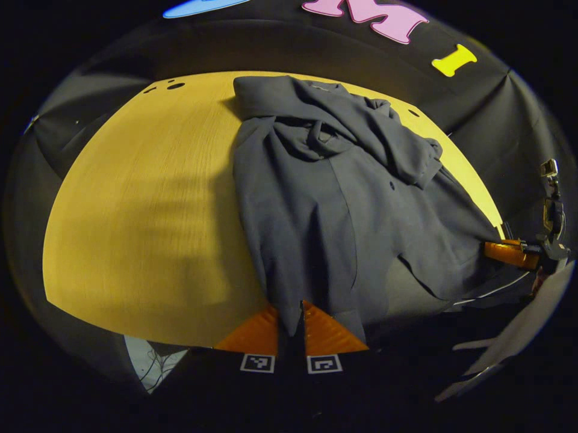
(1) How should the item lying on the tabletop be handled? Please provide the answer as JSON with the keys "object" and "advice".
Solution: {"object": "dark garment", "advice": "Grasp the fabric gently at an edge, lift it slowly and smooth out the folds without pulling hard."}
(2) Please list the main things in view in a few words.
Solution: Dark garment, wooden table, orange gripper fingers, coloured letters, black-and-white markers, robotic arm
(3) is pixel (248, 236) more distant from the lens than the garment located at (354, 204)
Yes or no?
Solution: No
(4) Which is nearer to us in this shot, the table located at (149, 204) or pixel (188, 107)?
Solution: The table located at (149, 204)
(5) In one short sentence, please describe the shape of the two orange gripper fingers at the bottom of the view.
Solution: Each orange finger is roughly triangular.
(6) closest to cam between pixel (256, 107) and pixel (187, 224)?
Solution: Pixel (187, 224)
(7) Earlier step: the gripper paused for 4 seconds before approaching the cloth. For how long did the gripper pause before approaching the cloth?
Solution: 4 seconds
